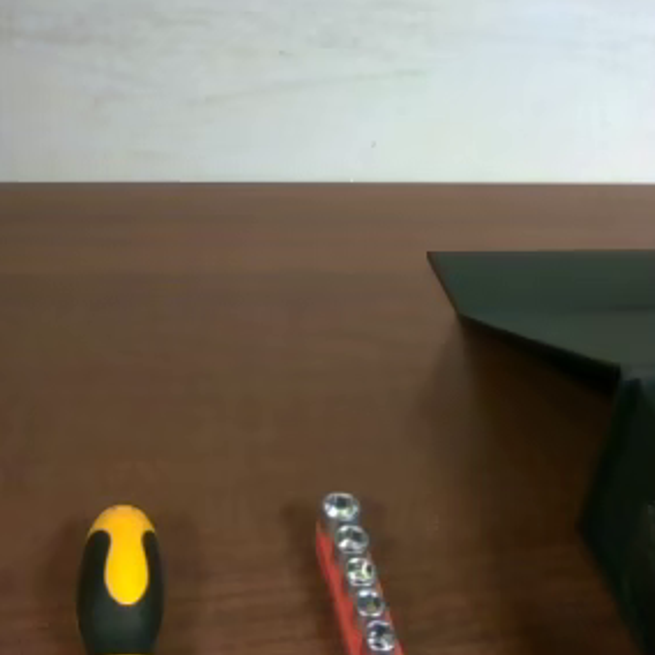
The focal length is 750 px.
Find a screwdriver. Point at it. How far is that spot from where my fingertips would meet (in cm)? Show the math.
Where the fingertips would meet: pixel (273, 546), depth ≈ 9.5 cm
Screwdriver: pixel (118, 603), depth ≈ 24.6 cm
Forward = object depth − fingertip depth = 24.6 − 9.5 = 15.1 cm
Right of the fingertips ≈ -5.3 cm
Down from the fingertips ≈ 7.2 cm
Distance = √(forward² + right² + down²) = √(15.1² + (-5.3)² + 7.2²) = 17.5 cm
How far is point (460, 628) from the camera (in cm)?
27.6
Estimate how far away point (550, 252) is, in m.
0.539
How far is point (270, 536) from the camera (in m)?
0.309
